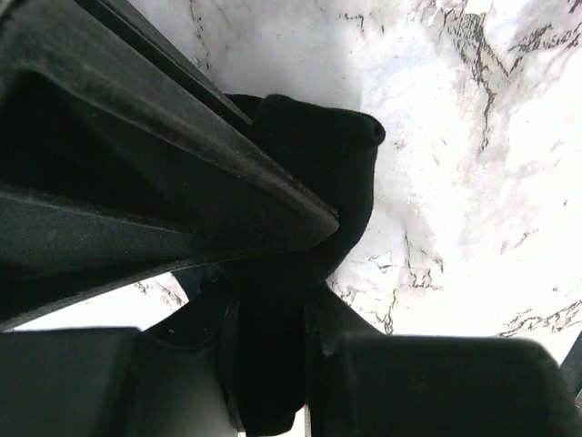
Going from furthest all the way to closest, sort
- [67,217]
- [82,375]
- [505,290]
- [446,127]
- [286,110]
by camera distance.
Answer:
[505,290]
[446,127]
[286,110]
[67,217]
[82,375]

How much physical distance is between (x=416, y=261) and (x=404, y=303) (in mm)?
23

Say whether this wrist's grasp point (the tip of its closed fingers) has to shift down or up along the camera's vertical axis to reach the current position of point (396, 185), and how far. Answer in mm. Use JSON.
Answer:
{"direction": "up", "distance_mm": 33}

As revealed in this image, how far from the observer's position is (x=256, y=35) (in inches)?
4.53

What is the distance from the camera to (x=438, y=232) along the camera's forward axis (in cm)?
13.9

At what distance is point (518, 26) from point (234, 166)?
9.6 cm

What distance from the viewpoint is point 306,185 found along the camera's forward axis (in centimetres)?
9.5

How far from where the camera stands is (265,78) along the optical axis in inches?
4.77

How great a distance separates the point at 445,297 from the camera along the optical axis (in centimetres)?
15.3

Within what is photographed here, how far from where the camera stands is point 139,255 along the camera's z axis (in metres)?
0.081

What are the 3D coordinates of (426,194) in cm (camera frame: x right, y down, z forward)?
(5.0, -1.1, 13.2)

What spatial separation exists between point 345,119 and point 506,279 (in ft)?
0.334

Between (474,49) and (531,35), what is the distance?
0.051 ft

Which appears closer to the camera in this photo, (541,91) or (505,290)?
(541,91)

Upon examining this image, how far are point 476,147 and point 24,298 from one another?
0.135 m

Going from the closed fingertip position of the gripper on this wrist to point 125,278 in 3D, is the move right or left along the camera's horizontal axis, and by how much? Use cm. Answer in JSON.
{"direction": "left", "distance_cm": 3.2}

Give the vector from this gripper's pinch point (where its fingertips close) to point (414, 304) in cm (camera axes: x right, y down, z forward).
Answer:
(6.0, 1.7, 0.8)

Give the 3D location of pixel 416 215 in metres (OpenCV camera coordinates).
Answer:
(0.047, -0.003, 0.137)

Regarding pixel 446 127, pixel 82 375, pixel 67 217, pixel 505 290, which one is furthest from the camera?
pixel 505 290

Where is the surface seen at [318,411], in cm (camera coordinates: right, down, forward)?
(0.2, 1.6, 3.0)

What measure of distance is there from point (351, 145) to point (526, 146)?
2.62 inches

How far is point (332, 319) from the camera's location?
8.1 centimetres

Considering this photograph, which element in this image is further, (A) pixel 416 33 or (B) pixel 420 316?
(B) pixel 420 316

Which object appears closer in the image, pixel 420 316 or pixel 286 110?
pixel 286 110

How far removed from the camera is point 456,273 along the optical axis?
0.480 ft

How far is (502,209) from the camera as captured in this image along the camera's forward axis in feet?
0.427

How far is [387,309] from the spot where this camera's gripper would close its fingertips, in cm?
5.4
